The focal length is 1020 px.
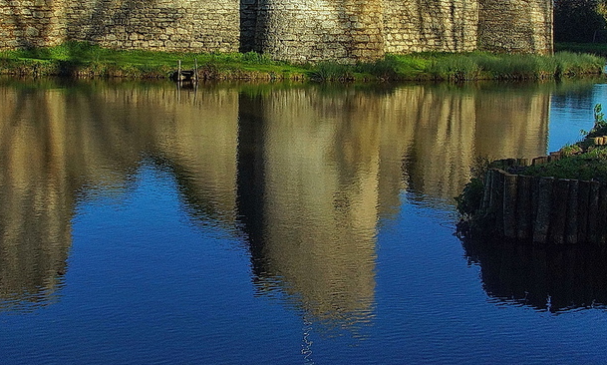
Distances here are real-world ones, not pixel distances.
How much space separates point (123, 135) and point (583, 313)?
35.7ft

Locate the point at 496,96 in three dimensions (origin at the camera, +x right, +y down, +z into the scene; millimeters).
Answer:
(5291, -2362, 27943)

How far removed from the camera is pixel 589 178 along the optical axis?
9.88m

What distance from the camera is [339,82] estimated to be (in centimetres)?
3093

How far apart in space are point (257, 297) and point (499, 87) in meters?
24.7

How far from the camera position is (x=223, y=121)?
19.9 meters

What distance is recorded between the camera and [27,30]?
34.0 meters

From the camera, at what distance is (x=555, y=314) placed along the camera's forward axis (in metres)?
8.04

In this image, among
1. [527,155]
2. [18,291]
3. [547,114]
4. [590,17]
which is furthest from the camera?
[590,17]

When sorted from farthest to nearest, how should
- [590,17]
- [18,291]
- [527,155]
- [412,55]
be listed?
1. [590,17]
2. [412,55]
3. [527,155]
4. [18,291]

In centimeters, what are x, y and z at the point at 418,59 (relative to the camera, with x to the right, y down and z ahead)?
(397, -426, 3523)

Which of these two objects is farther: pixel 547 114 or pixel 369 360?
pixel 547 114

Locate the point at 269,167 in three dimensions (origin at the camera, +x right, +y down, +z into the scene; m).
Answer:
(-0.48, -0.22, 14.52)

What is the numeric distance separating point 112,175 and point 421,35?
2530 cm

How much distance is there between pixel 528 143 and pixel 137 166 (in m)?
6.77

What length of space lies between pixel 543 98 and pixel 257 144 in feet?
43.6

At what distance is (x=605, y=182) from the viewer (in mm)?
9714

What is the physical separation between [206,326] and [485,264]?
297 cm

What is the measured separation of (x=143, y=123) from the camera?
19183 millimetres

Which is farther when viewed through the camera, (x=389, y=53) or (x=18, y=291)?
(x=389, y=53)

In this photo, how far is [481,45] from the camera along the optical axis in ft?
133

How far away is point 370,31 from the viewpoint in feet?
106

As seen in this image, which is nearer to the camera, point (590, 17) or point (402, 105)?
point (402, 105)
